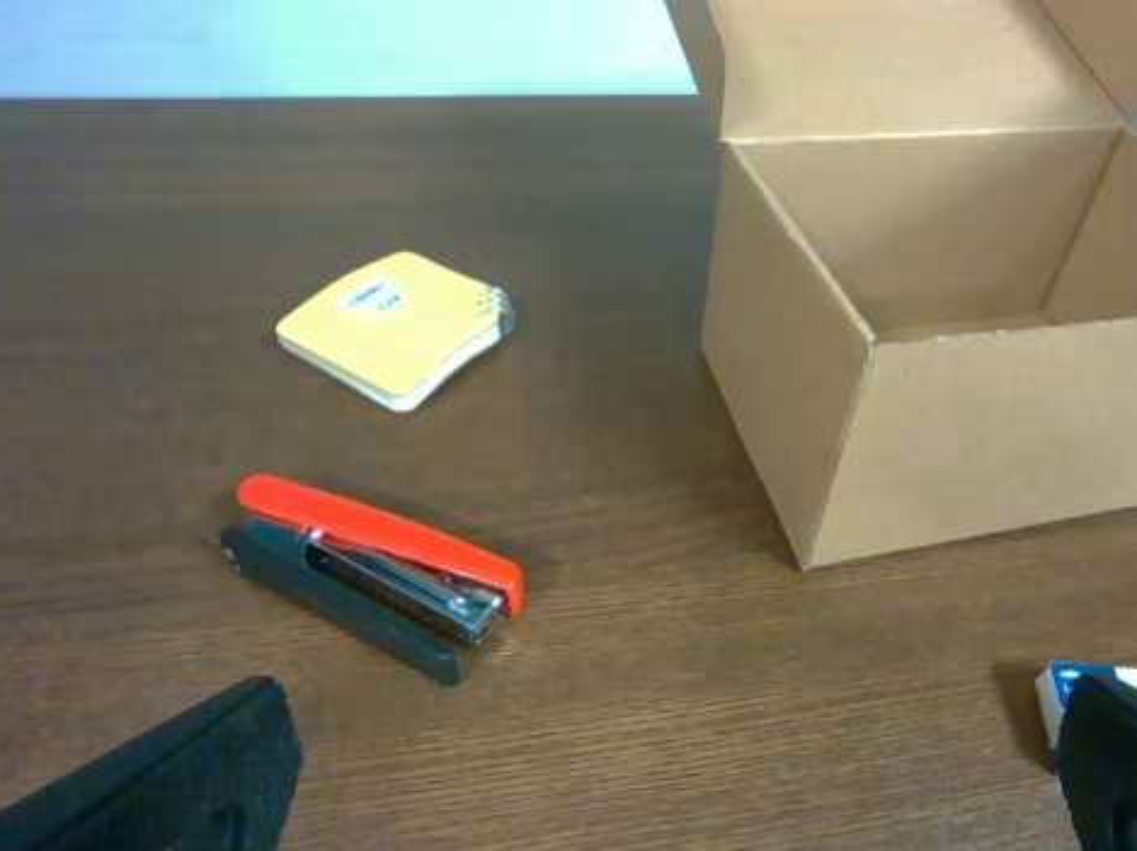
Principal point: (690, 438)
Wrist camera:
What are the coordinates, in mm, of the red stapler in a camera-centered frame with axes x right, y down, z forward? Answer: -91, 45, 249
